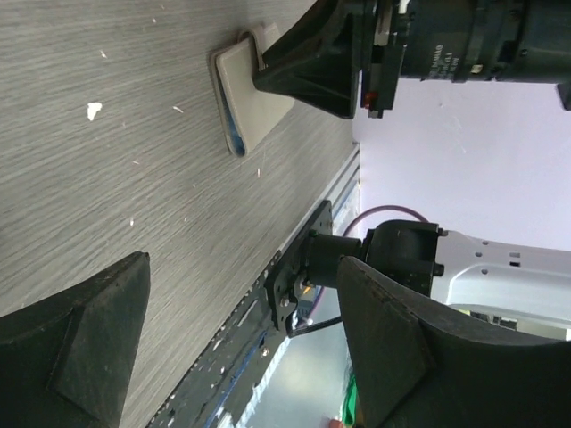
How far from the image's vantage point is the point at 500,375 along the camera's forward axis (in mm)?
56

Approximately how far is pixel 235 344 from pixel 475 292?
0.752 ft

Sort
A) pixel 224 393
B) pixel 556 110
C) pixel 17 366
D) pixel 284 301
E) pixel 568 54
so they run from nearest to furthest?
pixel 17 366, pixel 568 54, pixel 224 393, pixel 284 301, pixel 556 110

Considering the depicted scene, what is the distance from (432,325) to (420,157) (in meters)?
0.645

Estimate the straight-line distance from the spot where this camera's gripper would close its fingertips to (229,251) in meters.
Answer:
0.168

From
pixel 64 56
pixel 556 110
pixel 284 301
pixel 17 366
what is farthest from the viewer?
pixel 556 110

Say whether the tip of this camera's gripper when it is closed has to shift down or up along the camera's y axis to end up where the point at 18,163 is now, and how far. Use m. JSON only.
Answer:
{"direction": "up", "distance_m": 0.039}

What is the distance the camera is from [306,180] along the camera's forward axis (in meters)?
0.471

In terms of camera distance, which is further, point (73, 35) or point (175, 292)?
point (175, 292)

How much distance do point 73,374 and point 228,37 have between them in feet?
0.845

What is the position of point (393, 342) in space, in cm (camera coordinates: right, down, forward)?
(2.6, 3.1, 9.4)

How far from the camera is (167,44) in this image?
0.218 m

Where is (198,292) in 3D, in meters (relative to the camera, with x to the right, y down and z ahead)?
(-0.064, 0.058, 0.276)

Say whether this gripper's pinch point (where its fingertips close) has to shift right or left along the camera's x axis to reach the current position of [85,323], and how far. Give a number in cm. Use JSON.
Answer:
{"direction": "left", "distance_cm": 3.0}

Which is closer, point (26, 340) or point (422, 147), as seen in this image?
point (26, 340)

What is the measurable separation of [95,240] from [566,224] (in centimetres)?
70.5

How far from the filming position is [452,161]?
2.187ft

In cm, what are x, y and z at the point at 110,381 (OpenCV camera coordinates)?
(-4.8, 4.6, 10.1)

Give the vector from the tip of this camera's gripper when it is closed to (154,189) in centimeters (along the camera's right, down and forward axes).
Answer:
(-6.0, -3.3, 7.3)

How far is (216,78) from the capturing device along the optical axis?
0.876ft

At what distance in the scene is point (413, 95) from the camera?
639 millimetres

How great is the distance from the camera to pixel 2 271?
0.141 metres

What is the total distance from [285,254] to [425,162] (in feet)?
1.237

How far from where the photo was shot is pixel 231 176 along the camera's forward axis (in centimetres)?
30.3

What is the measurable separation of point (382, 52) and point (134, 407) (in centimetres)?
25.3

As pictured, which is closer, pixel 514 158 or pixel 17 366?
pixel 17 366

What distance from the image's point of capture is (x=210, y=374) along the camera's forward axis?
30.2 centimetres
